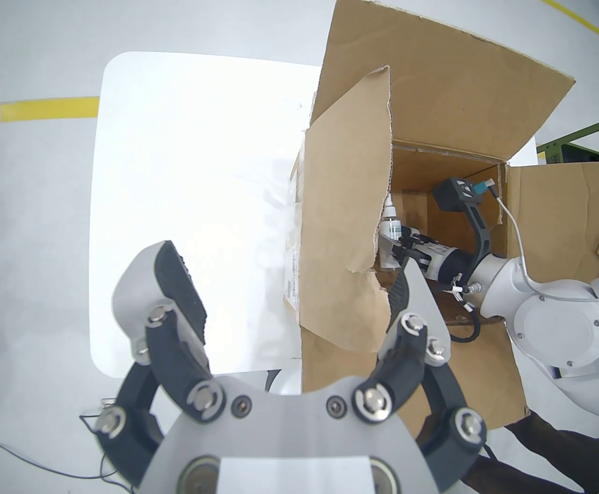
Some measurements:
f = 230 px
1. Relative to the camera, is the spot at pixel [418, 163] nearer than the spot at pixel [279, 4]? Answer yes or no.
Yes.
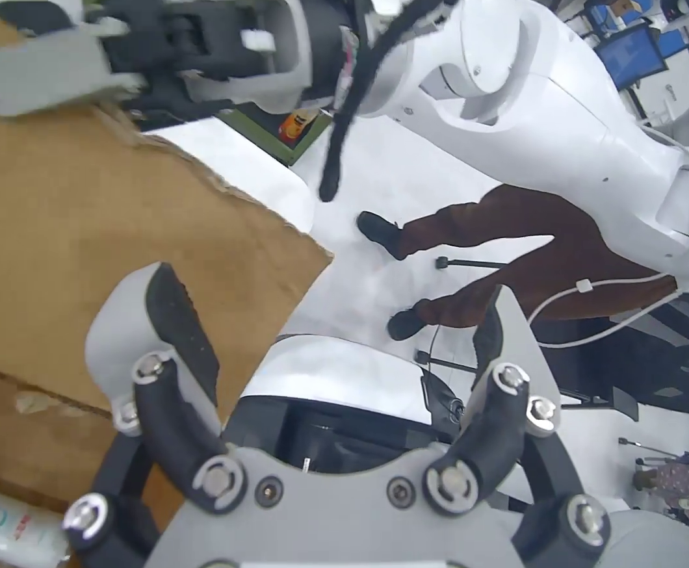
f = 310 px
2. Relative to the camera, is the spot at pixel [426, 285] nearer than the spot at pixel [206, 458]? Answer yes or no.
No.
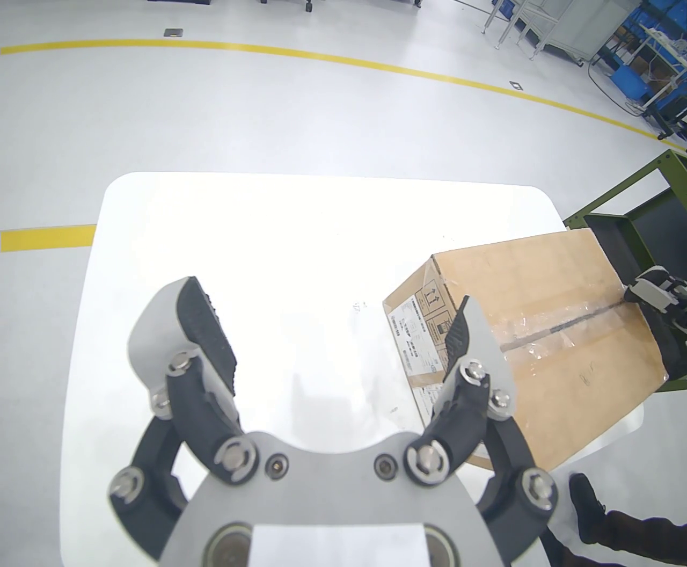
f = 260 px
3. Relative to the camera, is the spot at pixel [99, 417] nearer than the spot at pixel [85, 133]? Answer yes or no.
Yes.
